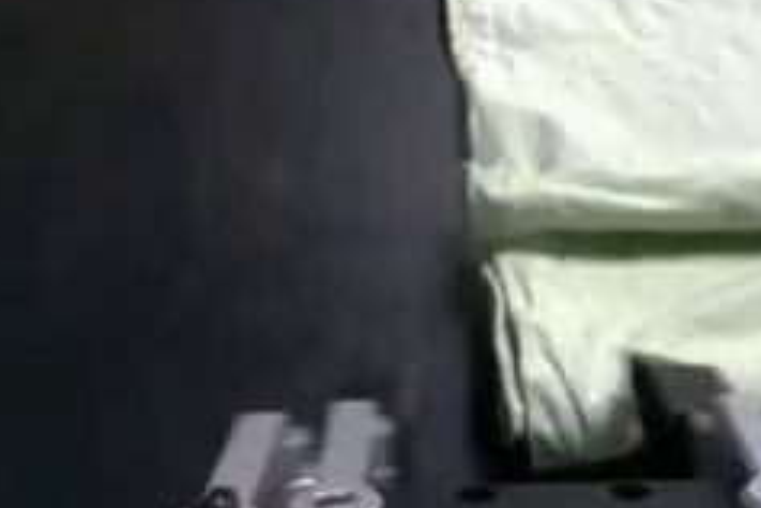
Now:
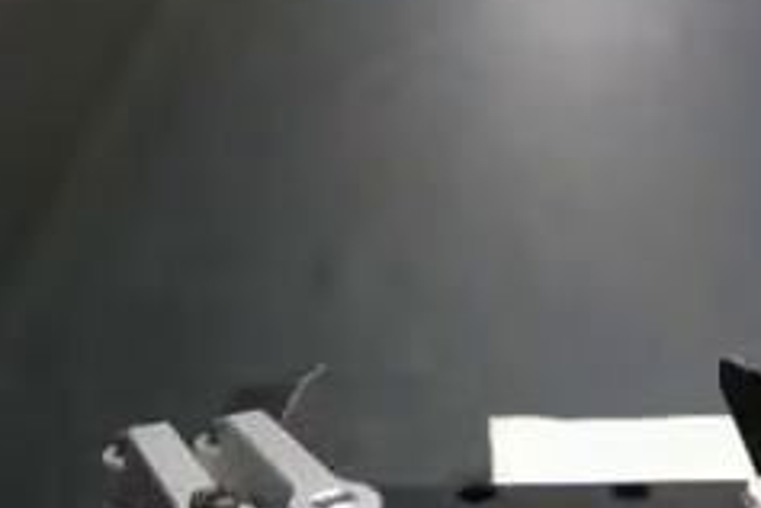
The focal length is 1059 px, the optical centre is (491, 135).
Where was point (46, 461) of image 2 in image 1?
[55, 173]
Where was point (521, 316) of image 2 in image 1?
[417, 51]
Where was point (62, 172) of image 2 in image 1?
[61, 9]
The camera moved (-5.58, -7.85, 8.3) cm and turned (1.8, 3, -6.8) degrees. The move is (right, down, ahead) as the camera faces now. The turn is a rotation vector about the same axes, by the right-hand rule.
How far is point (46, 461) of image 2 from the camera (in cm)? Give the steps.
Same point in image 1: (55, 173)
Lens distortion: small
Without the rotation = (55, 173) rotated by (-1.8, -3, 6.8) degrees = (-15, 151)
Disparity in y = 151 − 461 = -310 px
Pixels from centre = 151 − 135 = 16 px
Depth = (focal length × move down − pixels from centre × move ahead) ÷ disparity = (1059 × (-7.85) − 16 × 8.3) ÷ (-310) = (-8313.15 − 132.8) ÷ (-310) = -8445.95 ÷ (-310) = 27.2 cm
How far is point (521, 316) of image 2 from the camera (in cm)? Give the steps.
Same point in image 1: (417, 51)
Lens distortion: small
Without the rotation = (417, 51) rotated by (-1.8, -3, 6.8) degrees = (370, 73)
Disparity in y = 73 − 316 = -243 px
Pixels from centre = 73 − 135 = -62 px
Depth = (focal length × move down − pixels from centre × move ahead) ÷ disparity = (1059 × (-7.85) − (-62) × 8.3) ÷ (-243) = (-8313.15 − (-514.6)) ÷ (-243) = -7798.55 ÷ (-243) = 32.1 cm
